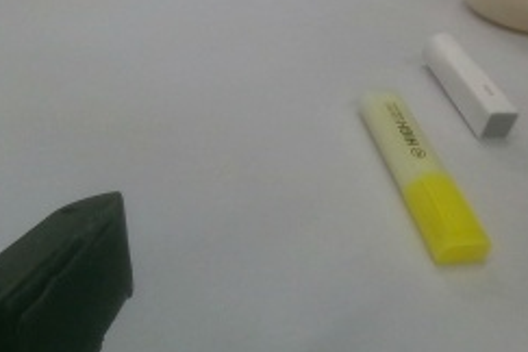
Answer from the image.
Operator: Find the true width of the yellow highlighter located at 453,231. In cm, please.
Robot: 2.1 cm
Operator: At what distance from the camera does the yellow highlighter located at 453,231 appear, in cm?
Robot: 19.2 cm
